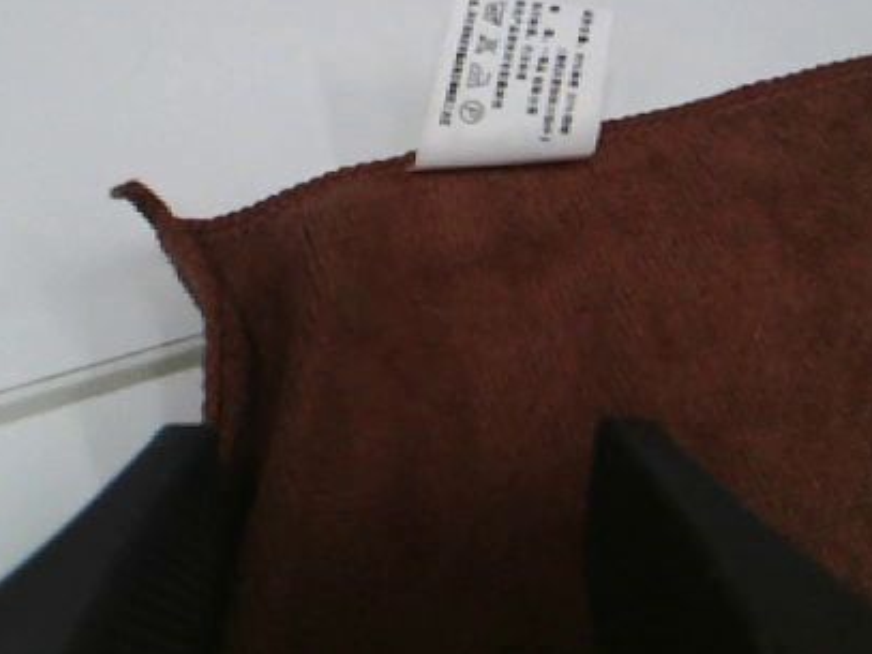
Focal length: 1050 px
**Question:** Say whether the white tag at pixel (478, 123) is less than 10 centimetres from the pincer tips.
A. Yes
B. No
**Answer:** A.

